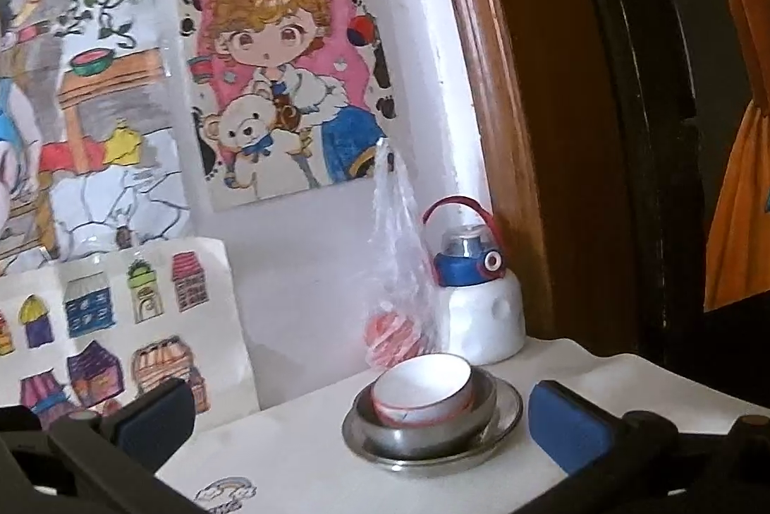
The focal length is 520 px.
Question: Holding the camera still, in which sideways direction must the plate at (x=510, y=406) be moved to be centred in the image? Answer in JSON.
Answer: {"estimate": "left"}

Question: width of the white ceramic bowl at (x=427, y=390) less than 50 mm? Answer in JSON.
Answer: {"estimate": false}

